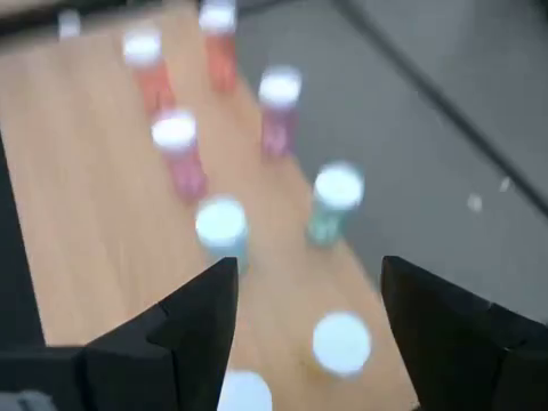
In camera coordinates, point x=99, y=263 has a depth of 24cm.
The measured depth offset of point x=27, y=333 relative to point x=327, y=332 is 18cm.
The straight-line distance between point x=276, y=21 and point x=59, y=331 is 196cm.
